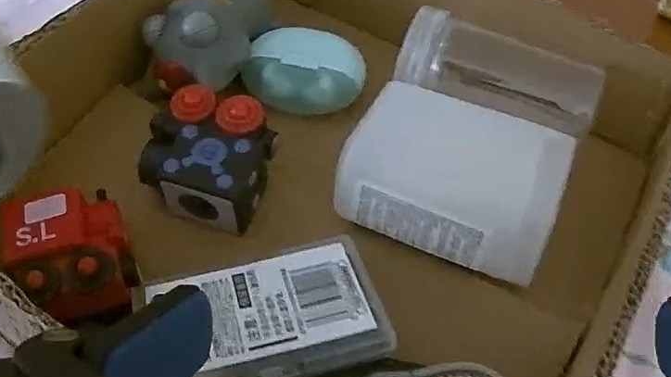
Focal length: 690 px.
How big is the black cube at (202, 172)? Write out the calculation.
True size: about 5.2 cm
Opposite edges: (187, 219), (227, 96)
Apparent size = sqrt((227 - 187)^2 + (219 - 96)^2) = 129 px
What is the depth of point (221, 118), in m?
0.266
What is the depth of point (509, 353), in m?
0.245
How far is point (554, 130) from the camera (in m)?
0.288
